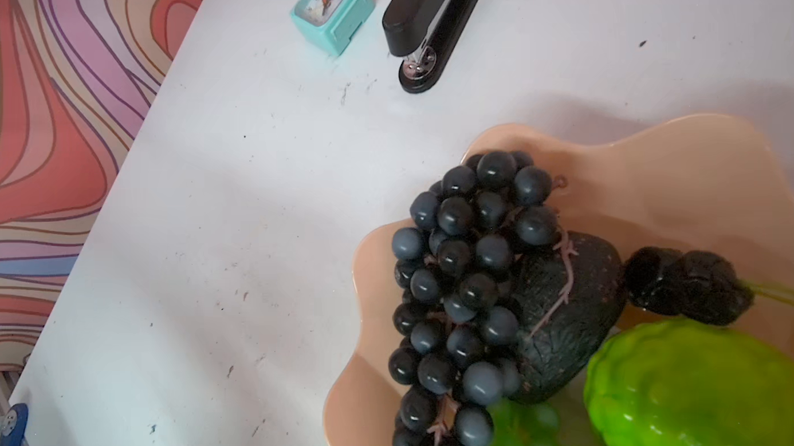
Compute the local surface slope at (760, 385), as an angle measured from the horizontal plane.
About 33°
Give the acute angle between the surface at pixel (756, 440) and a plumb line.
About 64°
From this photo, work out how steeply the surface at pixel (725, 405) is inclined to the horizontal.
About 7°
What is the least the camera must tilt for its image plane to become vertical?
About 60°
